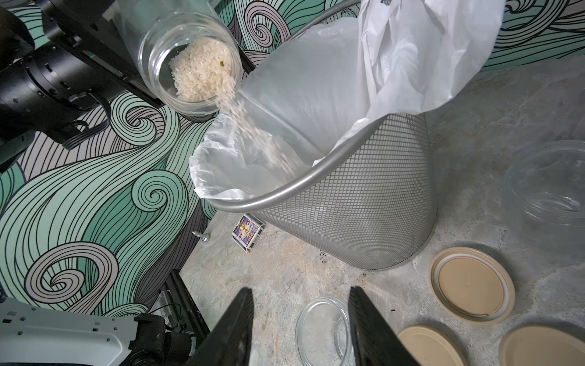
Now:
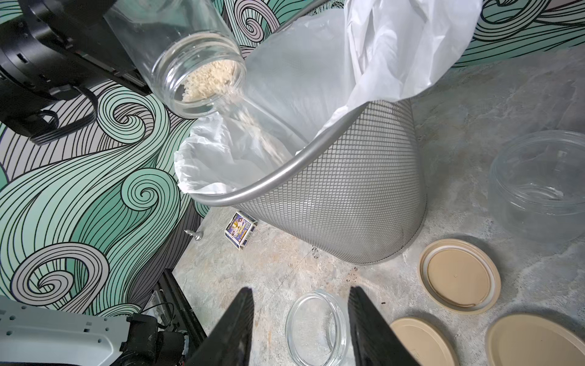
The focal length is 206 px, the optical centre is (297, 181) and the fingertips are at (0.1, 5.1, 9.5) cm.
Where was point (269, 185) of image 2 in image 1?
[287, 193]
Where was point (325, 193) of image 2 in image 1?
[340, 201]
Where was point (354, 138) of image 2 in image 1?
[371, 148]
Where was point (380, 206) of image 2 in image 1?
[393, 213]
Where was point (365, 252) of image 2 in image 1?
[375, 258]
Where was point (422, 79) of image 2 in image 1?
[443, 92]
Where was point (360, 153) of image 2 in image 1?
[376, 162]
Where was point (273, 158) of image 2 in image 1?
[284, 163]
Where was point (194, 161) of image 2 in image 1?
[209, 166]
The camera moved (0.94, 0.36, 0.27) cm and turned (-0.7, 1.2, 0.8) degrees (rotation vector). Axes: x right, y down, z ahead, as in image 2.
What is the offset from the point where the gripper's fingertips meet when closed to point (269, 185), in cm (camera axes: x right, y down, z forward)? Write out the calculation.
Same point in image 1: (287, 193)
Lens distortion: small
Without the rotation = (287, 193) rotated by (0.7, -1.2, -0.8) degrees = (283, 191)
Shift in x = 283 - 269 = 14 px
Pixels from centre = 283 - 297 = -14 px
Depth = (focal length * move right - pixels from centre * move ahead) / shift = (206 * 0.94 - (-14) * 0.27) / 14 = (193.64 - (-3.78)) / 14 = 197.42 / 14 = 14.1 cm
Right of the camera = (x - centre x) * depth / focal length = (269 - 297) * 14.1 / 206 = -1.9 cm
Down from the camera = (y - centre y) * depth / focal length = (185 - 181) * 14.1 / 206 = 0.3 cm
From the fingertips = (right, down, depth) - fingertips = (-1.9, 0.3, 14.1) - (0.1, 5.1, 9.5) = (-2.0, -4.8, 4.6) cm
Between the fingers? no
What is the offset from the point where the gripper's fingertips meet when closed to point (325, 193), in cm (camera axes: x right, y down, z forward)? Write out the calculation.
Same point in image 1: (340, 201)
Lens distortion: small
Without the rotation = (340, 201) rotated by (0.7, -1.2, -0.8) degrees = (336, 198)
Shift in x = 336 - 325 = 11 px
Pixels from centre = 336 - 297 = 39 px
Depth = (focal length * move right - pixels from centre * move ahead) / shift = (206 * 0.94 - 39 * 0.27) / 11 = (193.64 - 10.53) / 11 = 183.11 / 11 = 16.6 cm
Right of the camera = (x - centre x) * depth / focal length = (325 - 297) * 16.6 / 206 = 2.3 cm
Down from the camera = (y - centre y) * depth / focal length = (193 - 181) * 16.6 / 206 = 1.0 cm
From the fingertips = (right, down, depth) - fingertips = (2.3, 1.0, 16.6) - (0.1, 5.1, 9.5) = (2.2, -4.1, 7.1) cm
Between the fingers? no
